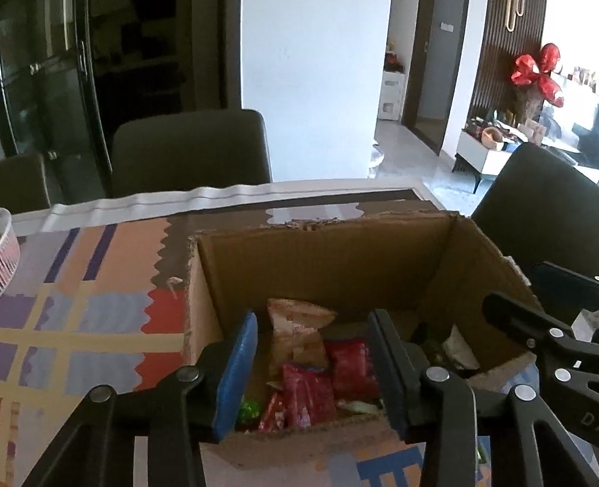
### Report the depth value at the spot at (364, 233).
0.238 meters from the camera.

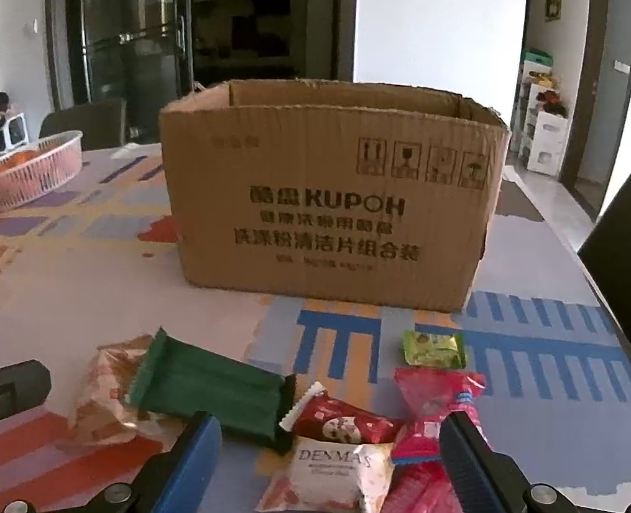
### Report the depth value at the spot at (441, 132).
0.208 meters from the camera.

